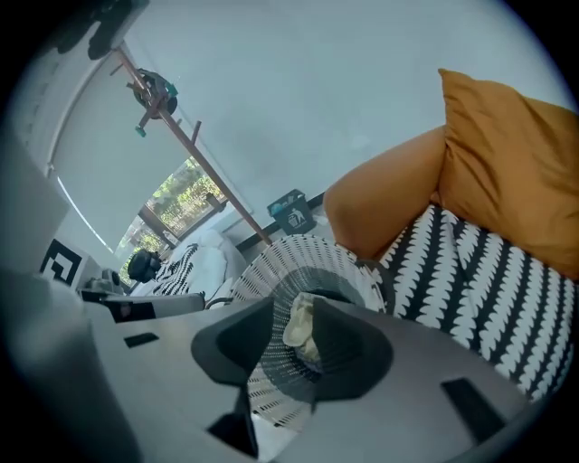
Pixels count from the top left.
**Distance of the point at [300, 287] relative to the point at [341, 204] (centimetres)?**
roughly 39.7 cm

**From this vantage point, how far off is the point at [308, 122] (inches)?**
Estimated at 31.3 in.

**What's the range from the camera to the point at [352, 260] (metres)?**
0.262 m from the camera.

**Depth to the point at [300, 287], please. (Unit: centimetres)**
52.0 cm from the camera.

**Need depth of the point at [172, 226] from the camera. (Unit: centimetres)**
I'd estimate 121.4 cm.

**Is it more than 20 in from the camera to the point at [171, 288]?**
Yes.

